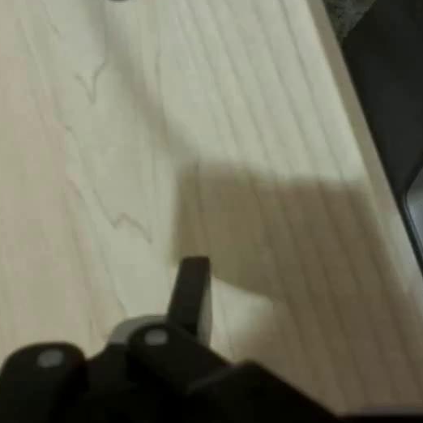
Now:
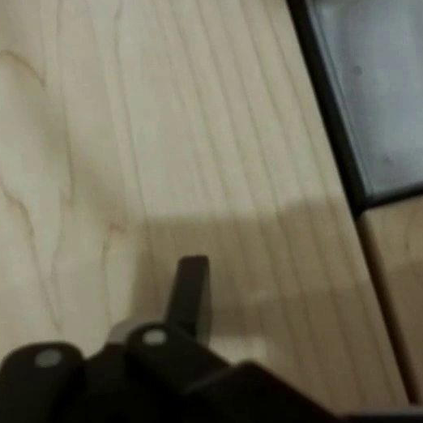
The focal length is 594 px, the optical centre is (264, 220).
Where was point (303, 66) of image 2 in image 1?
[401, 240]
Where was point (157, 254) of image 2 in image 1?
[319, 367]
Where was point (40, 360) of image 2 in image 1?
on the gripper
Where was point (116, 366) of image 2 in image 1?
on the gripper
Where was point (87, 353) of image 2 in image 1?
moved
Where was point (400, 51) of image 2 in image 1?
out of view
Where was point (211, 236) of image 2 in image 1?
[351, 354]
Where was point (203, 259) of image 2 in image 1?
on the gripper
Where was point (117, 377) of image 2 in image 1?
on the gripper
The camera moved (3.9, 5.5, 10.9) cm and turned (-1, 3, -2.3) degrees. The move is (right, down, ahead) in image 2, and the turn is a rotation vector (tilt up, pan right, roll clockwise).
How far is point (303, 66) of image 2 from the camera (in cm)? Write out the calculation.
Match in image 1: (401, 240)
Lens distortion: small
Without the rotation = (401, 240) rotated by (1, -3, 2.3) degrees = (368, 234)
Parallax in y = 234 - 66 = 168 px
Pixels from centre = 234 - 220 = 14 px
Depth = (focal length * move down - pixels from centre * move ahead) / parallax = (594 * 5.5 - 14 * 10.9) / 168 = (3267 - 152.6) / 168 = 3114.4 / 168 = 18.5 cm
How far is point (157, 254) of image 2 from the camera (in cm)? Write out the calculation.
Match in image 1: (319, 367)
Lens distortion: small
Without the rotation = (319, 367) rotated by (1, -3, 2.3) degrees = (282, 357)
Parallax in x = 282 - 157 = 125 px
Pixels from centre = 282 - 264 = 18 px
Depth = (focal length * move right - pixels from centre * move ahead) / parallax = (594 * 3.9 - 18 * 10.9) / 125 = (2316.6 - 196.2) / 125 = 2120.4 / 125 = 17.0 cm
